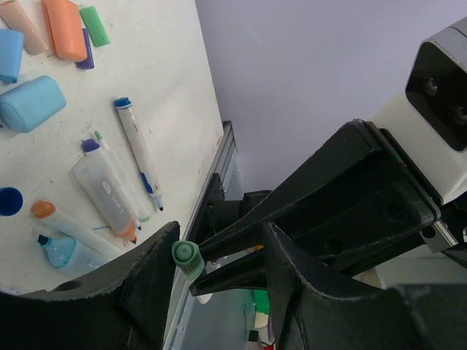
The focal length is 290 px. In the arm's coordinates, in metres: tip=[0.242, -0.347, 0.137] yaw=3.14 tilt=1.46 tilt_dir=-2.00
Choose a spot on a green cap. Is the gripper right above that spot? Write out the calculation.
Green cap: pixel (185, 251)
Going straight down, the gripper lands at: (222, 224)
Error right in the image ≈ -0.021 m
Error up in the image ≈ -0.015 m
Image right, in the arm's axes = (cos(yaw), sin(yaw)) = (cos(3.14), sin(3.14)) = (-1.000, 0.002)
Image up, in the arm's axes = (-sin(yaw), cos(yaw)) = (-0.002, -1.000)
Move = error right × image right + error up × image up = -0.021 × (-1.000, 0.002) + (-0.015) × (-0.002, -1.000) = (0.021, 0.015) m
Target = tip + move = (0.242, -0.347) + (0.021, 0.015) = (0.263, -0.332) m
Distance to move = √(0.021² + 0.015²) = 0.026 m
Lined up (within 0.02 m)? 0.026 ≥ 0.02, so no
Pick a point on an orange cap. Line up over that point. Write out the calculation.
Orange cap: pixel (42, 209)
Going straight down, the gripper lands at: (222, 224)
Error right in the image ≈ 0.004 m
Error up in the image ≈ 0.014 m
Image right, in the arm's axes = (cos(yaw), sin(yaw)) = (cos(3.14), sin(3.14)) = (-1.000, 0.002)
Image up, in the arm's axes = (-sin(yaw), cos(yaw)) = (-0.002, -1.000)
Move = error right × image right + error up × image up = 0.004 × (-1.000, 0.002) + 0.014 × (-0.002, -1.000) = (-0.004, -0.014) m
Target = tip + move = (0.242, -0.347) + (-0.004, -0.014) = (0.238, -0.361) m
Distance to move = √((-0.004)² + (-0.014)²) = 0.015 m
Lined up already (within 0.02 m)? 0.015 < 0.02, so yes
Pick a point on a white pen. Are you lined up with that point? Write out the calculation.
White pen: pixel (132, 127)
Going straight down, the gripper lands at: (222, 224)
Error right in the image ≈ 0.084 m, ignoring height (the point only appears left of the landing spot because of the viewpoint)
Error up in the image ≈ 0.110 m
Image right, in the arm's axes = (cos(yaw), sin(yaw)) = (cos(3.14), sin(3.14)) = (-1.000, 0.002)
Image up, in the arm's axes = (-sin(yaw), cos(yaw)) = (-0.002, -1.000)
Move = error right × image right + error up × image up = 0.084 × (-1.000, 0.002) + 0.110 × (-0.002, -1.000) = (-0.084, -0.110) m
Target = tip + move = (0.242, -0.347) + (-0.084, -0.110) = (0.158, -0.457) m
Distance to move = √((-0.084)² + (-0.110)²) = 0.138 m
Lined up (within 0.02 m)? 0.138 ≥ 0.02, so no
